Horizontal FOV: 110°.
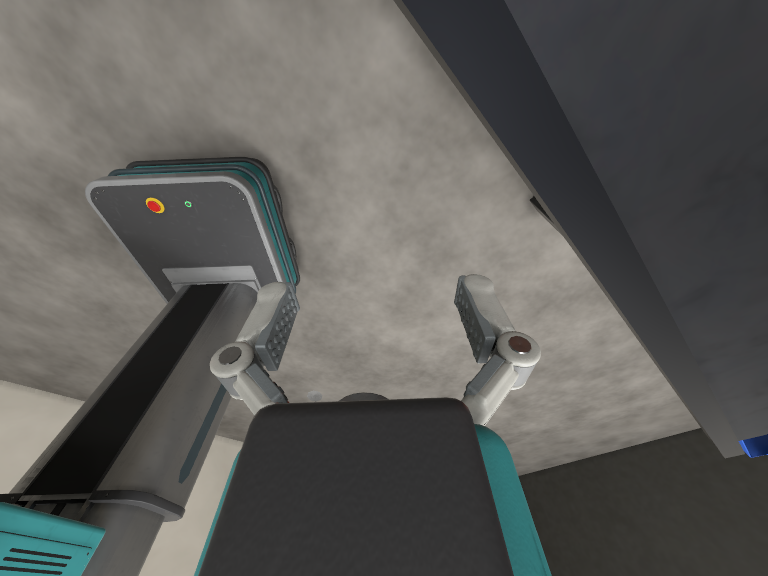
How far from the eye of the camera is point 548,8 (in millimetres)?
131

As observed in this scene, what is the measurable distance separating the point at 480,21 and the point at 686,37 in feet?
0.373

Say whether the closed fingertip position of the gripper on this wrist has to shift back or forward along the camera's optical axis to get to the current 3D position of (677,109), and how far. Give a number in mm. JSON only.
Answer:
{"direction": "forward", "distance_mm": 39}

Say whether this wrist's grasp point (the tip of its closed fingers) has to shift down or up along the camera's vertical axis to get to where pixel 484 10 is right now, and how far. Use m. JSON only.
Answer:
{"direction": "up", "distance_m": 0.122}

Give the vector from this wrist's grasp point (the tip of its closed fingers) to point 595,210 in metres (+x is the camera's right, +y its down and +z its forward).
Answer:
(0.144, -0.053, 0.060)

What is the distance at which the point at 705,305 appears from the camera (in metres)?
0.268

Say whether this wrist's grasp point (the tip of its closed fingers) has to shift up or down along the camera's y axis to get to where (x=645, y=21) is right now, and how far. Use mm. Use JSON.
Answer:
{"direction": "up", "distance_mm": 133}

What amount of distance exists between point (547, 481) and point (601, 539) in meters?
0.626

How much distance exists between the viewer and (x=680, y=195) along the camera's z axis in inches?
7.61

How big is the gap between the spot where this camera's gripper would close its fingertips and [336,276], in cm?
123.9

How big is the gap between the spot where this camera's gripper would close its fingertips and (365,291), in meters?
1.288

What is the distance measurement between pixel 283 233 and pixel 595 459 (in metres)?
4.092

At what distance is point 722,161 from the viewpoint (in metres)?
0.179

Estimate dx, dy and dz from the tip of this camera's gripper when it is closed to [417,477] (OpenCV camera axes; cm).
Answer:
(0.7, 2.1, -8.9)

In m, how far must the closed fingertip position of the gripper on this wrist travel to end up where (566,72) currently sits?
0.158

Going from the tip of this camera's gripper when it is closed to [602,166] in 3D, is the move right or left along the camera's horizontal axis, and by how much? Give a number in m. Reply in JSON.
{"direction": "right", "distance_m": 0.148}

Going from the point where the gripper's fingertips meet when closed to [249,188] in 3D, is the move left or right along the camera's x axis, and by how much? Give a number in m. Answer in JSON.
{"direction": "left", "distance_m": 0.390}

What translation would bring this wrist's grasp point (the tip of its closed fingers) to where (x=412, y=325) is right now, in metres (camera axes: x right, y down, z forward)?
(0.170, 0.218, 1.465)

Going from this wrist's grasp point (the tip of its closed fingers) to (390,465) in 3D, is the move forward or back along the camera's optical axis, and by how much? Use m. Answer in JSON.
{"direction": "back", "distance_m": 0.088}

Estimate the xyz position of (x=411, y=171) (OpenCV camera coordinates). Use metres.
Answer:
(0.103, -0.437, 1.019)
